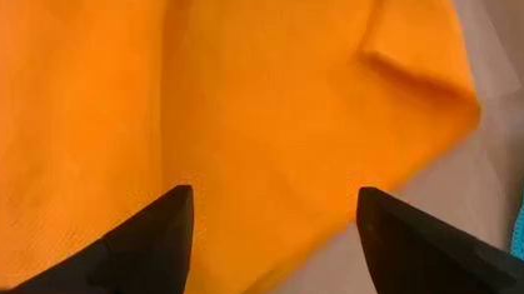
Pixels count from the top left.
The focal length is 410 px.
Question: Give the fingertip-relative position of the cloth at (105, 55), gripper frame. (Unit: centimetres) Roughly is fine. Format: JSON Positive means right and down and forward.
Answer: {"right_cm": -7, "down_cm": -3, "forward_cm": 8}

